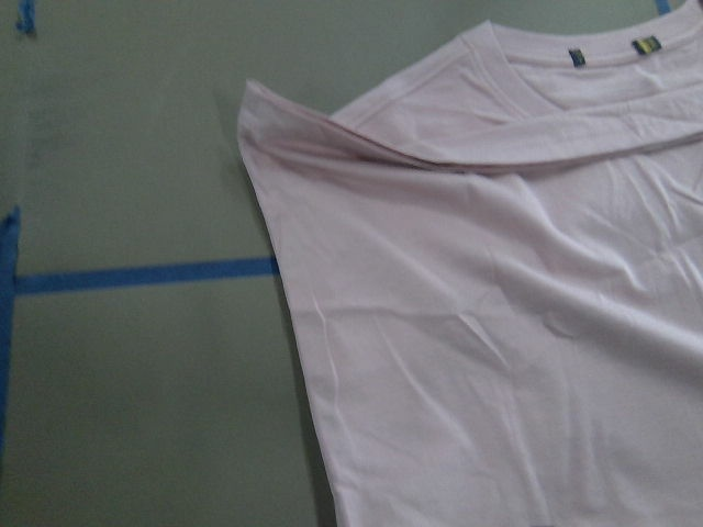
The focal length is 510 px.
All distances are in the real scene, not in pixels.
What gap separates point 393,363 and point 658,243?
0.17 metres

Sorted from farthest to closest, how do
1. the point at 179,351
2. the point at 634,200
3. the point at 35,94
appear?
the point at 634,200 → the point at 35,94 → the point at 179,351

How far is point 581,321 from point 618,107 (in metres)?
0.14

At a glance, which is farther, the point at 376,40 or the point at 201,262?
the point at 376,40

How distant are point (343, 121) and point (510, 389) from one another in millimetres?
167

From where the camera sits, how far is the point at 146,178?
0.26m

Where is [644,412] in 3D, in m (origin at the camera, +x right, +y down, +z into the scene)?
(0.149, 0.074, 0.259)

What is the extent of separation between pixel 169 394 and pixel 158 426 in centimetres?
1.5

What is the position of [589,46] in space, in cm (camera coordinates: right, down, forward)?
(15.0, -13.9, 32.2)

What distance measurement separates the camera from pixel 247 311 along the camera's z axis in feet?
0.82

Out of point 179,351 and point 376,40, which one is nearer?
point 179,351

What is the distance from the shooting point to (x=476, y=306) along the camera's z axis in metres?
0.26

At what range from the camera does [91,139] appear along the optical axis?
0.873ft

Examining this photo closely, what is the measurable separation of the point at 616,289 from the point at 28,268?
30.1 centimetres

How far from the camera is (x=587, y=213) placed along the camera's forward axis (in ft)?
0.94

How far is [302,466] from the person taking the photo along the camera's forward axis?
23.4cm

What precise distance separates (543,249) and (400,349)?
9.7 centimetres

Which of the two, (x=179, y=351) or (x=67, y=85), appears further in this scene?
(x=67, y=85)

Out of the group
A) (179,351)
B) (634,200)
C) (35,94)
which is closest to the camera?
(179,351)

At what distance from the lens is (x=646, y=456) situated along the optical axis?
0.831 feet

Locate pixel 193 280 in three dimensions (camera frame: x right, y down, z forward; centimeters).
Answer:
(-7.8, 0.7, 25.2)

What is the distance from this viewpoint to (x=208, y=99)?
0.28 m

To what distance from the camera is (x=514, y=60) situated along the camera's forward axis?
311mm
